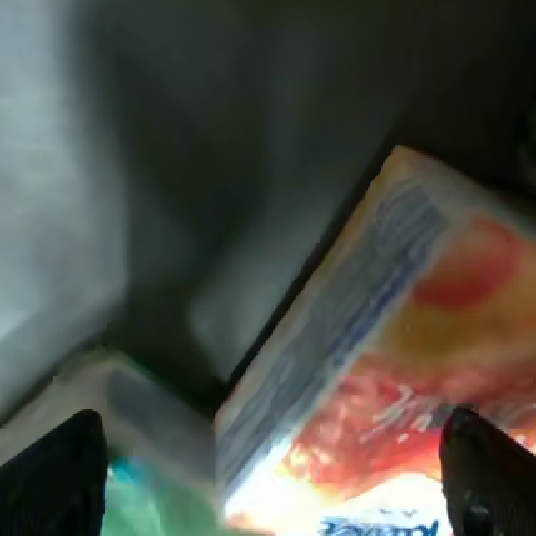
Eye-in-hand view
Question: In the camera on the hand, the packet at pixel 450,313 is how much up or down from the gripper center line? Answer in a sentence.
Answer: Seen from the wrist camera, the packet at pixel 450,313 sits off the gripper axis vertically, at 2.9 centimetres up.

Question: Is the packet at pixel 450,313 sitting left or right of the fingertips? Answer in a sentence.
Answer: Aligning the TCP with the packet at pixel 450,313 requires a shift to the right.

